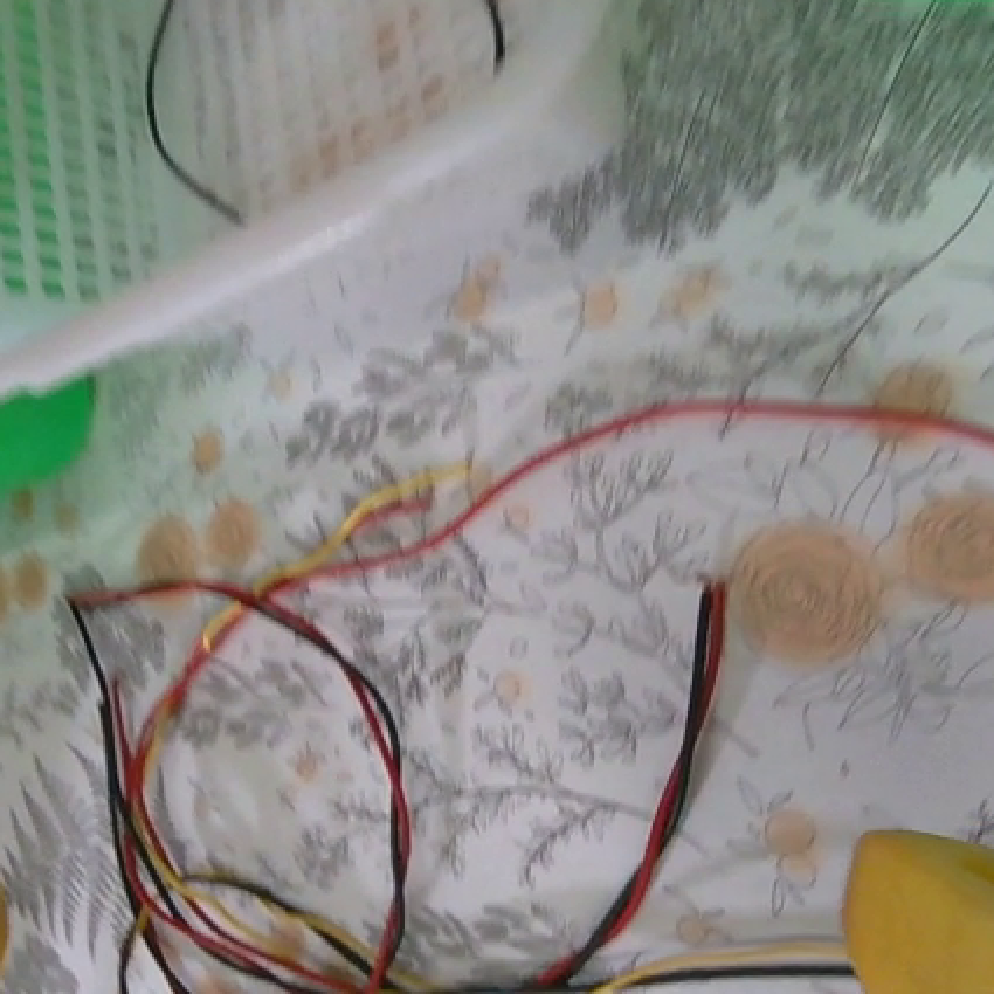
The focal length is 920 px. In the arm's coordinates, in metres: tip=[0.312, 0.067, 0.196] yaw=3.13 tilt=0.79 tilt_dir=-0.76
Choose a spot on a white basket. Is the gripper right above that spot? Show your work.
White basket: pixel (342, 104)
Going straight down, the gripper lands at: (828, 698)
Error right in the picture ≈ -0.153 m
Error up in the picture ≈ 0.210 m
Picture right, in the arm's axes = (cos(yaw), sin(yaw)) = (cos(3.13), sin(3.13)) = (-1.000, 0.012)
Picture up, in the arm's axes = (-sin(yaw), cos(yaw)) = (-0.012, -1.000)
Move = error right · picture right + error up · picture up = -0.153 · (-1.000, 0.012) + 0.210 · (-0.012, -1.000) = (0.150, -0.212) m
New position = tip + move = (0.312, 0.067) + (0.150, -0.212) = (0.462, -0.145) m
Distance to move = √(0.150² + (-0.212)²) = 0.260 m
Lined up (within 0.02 m)? 0.260 ≥ 0.02, so no
